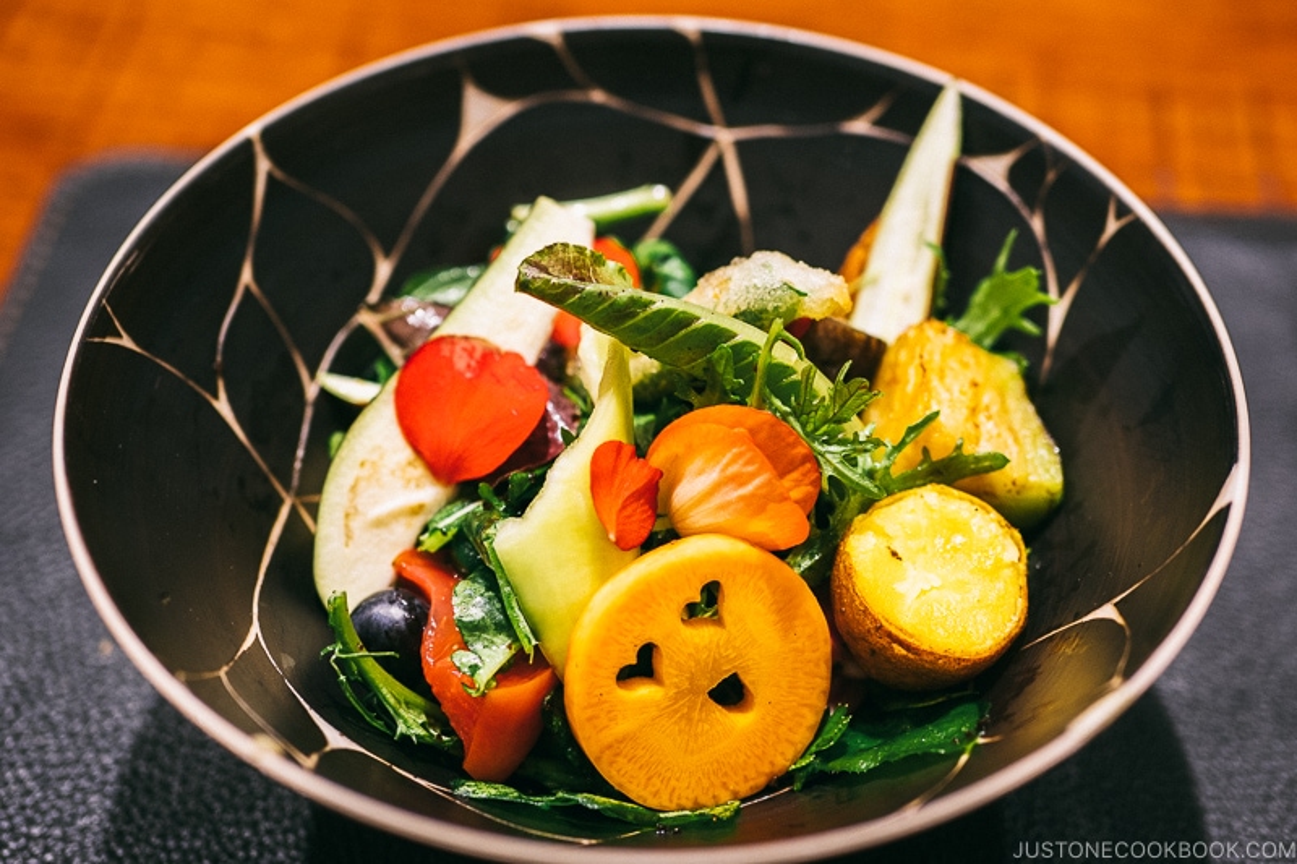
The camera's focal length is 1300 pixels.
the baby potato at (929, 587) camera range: 0.213 m
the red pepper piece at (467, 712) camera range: 0.213 m
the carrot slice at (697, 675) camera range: 0.204 m
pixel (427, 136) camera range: 0.272 m
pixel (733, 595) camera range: 0.203 m
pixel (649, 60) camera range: 0.278 m
